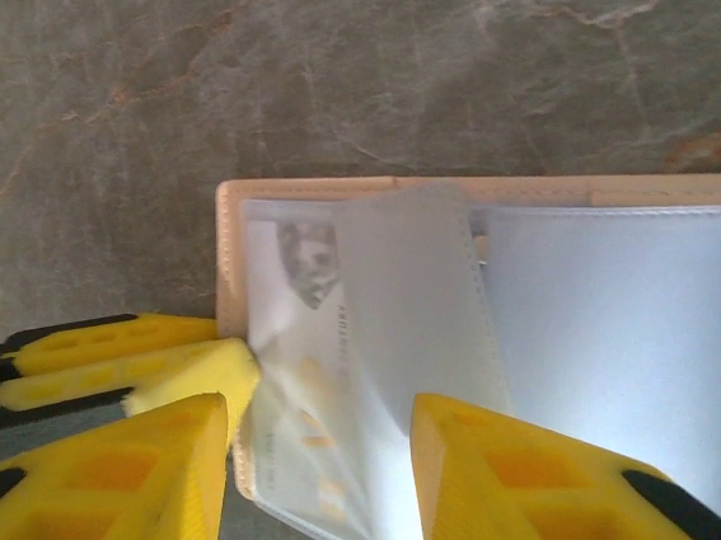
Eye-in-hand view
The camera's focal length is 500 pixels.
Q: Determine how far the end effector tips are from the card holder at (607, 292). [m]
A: ~0.058 m.
